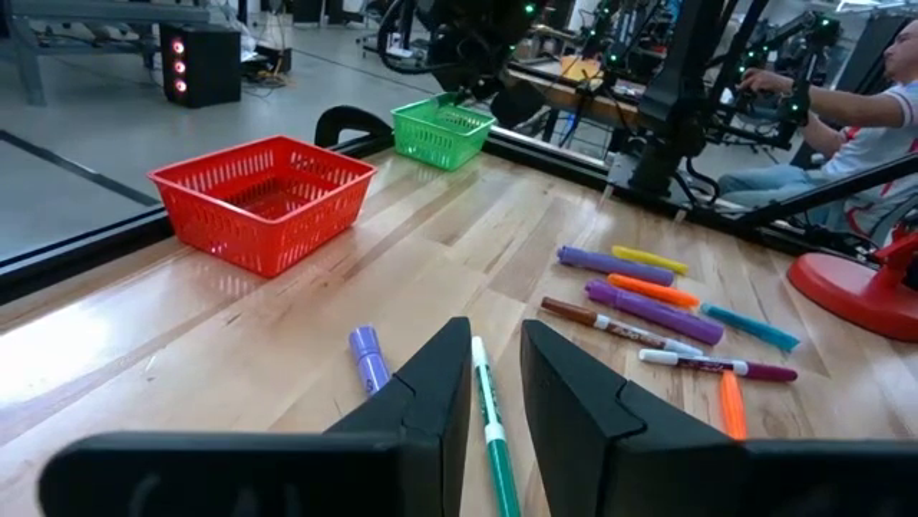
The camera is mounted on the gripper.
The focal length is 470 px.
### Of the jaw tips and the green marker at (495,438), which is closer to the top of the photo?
the jaw tips

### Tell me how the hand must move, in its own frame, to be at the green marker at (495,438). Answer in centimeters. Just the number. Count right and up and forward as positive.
(0.8, -12.3, 11.2)

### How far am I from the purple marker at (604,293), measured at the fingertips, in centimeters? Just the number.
33.4

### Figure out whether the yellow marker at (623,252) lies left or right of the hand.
right

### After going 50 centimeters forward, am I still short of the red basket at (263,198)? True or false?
false

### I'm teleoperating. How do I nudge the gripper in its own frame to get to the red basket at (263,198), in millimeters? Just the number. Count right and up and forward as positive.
(-203, -38, 342)

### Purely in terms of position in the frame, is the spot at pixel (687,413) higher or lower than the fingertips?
lower

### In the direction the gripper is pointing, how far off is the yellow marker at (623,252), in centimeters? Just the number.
40.1

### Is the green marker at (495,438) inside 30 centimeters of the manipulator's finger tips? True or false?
true

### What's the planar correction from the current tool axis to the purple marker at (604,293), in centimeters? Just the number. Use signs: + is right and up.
(11.8, -11.4)

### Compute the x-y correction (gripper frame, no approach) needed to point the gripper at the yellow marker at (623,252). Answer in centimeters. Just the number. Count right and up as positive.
(17.0, -11.1)

